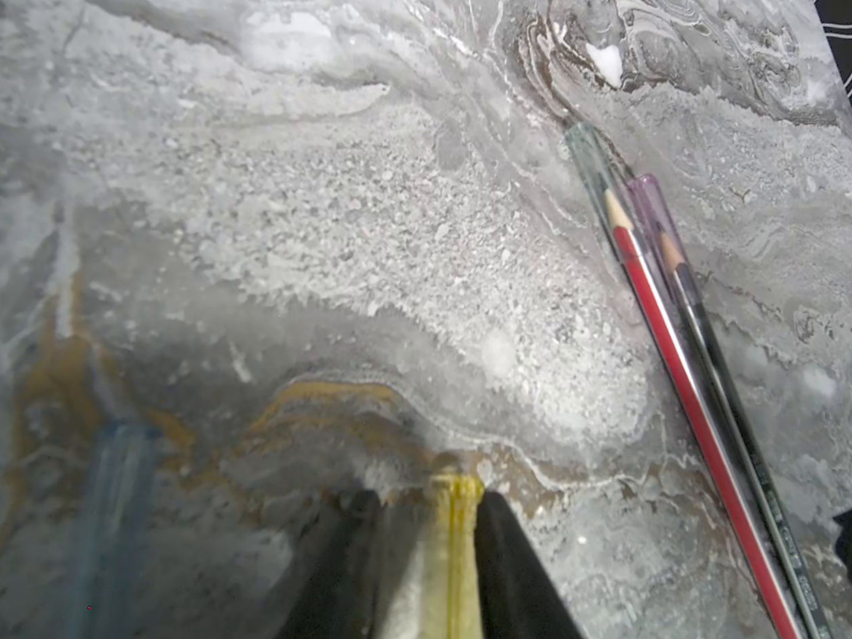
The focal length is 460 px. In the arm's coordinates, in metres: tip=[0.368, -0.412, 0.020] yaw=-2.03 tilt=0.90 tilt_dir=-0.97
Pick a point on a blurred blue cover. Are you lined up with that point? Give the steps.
Blurred blue cover: at (112, 515)
Where the gripper would land if lowered vertically: (422, 520)
Offset right in the image ≈ -0.056 m
Offset up in the image ≈ 0.007 m
Image right, in the arm's axes = (cos(yaw), sin(yaw)) = (cos(-2.03), sin(-2.03)) = (-0.443, -0.896)
Image up, in the arm's axes = (-sin(yaw), cos(yaw)) = (0.896, -0.443)
Move = offset right × image right + offset up × image up = -0.056 × (-0.443, -0.896) + 0.007 × (0.896, -0.443) = (0.031, 0.047) m
Target = tip + move = (0.368, -0.412) + (0.031, 0.047) = (0.399, -0.365) m
Distance to move = √(0.031² + 0.047²) = 0.056 m
Lined up (within 0.02 m)? 0.056 ≥ 0.02, so no
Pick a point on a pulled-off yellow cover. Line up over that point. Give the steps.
Pulled-off yellow cover: at (455, 557)
Where the gripper would land if lowered vertically: (422, 520)
Offset right in the image ≈ 0.009 m
Offset up in the image ≈ -0.007 m
Image right, in the arm's axes = (cos(yaw), sin(yaw)) = (cos(-2.03), sin(-2.03)) = (-0.443, -0.896)
Image up, in the arm's axes = (-sin(yaw), cos(yaw)) = (0.896, -0.443)
Move = offset right × image right + offset up × image up = 0.009 × (-0.443, -0.896) + (-0.007) × (0.896, -0.443) = (-0.010, -0.005) m
Target = tip + move = (0.368, -0.412) + (-0.010, -0.005) = (0.358, -0.417) m
Distance to move = √((-0.010)² + (-0.005)²) = 0.011 m
Lined up to begin with (within 0.02 m)? 0.011 < 0.02, so yes
